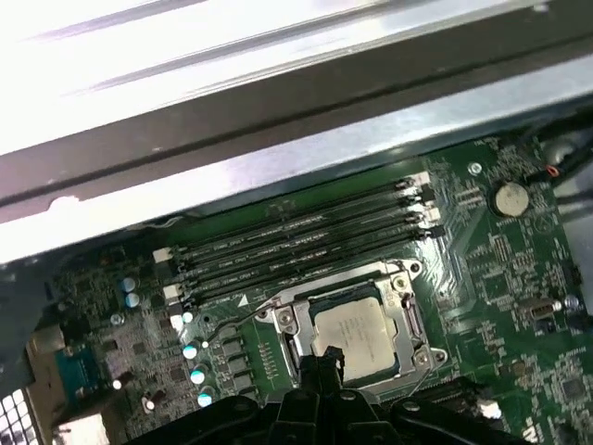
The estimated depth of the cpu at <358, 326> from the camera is 21.1 centimeters.
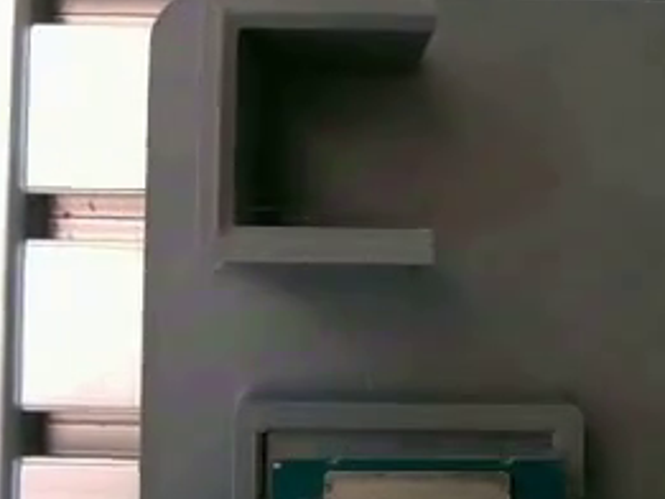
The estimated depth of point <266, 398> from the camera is 18.1 centimeters.
